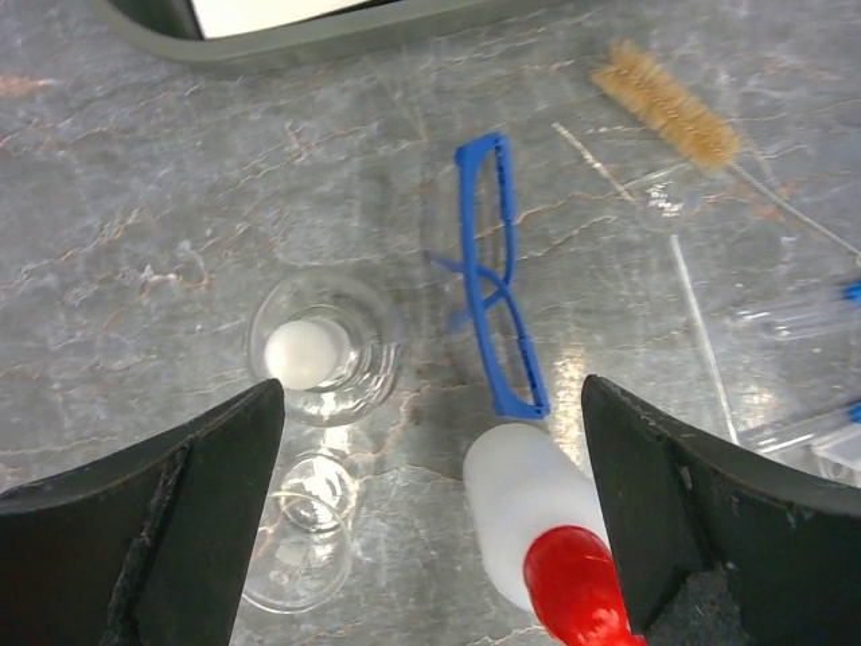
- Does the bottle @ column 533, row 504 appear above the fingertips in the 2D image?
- No.
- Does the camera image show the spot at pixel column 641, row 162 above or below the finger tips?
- In the camera image, the spot at pixel column 641, row 162 is above the finger tips.
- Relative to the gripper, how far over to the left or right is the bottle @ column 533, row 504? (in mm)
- 39 millimeters to the right or so.
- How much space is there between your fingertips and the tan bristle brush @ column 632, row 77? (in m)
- It measures 0.225 meters.
